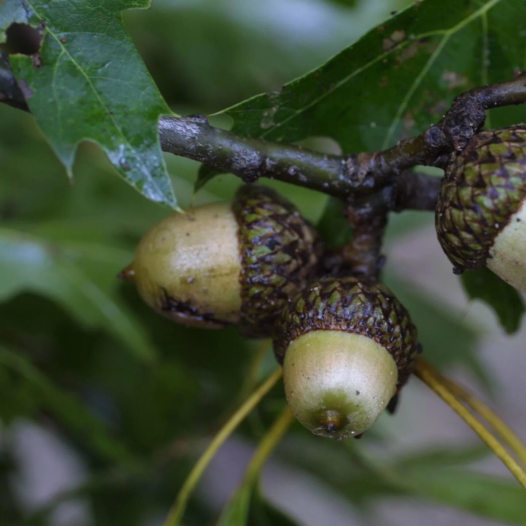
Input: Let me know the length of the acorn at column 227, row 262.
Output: 2.5 cm.
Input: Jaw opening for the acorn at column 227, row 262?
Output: 1.7 cm.
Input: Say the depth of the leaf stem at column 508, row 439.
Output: 14.6 cm.
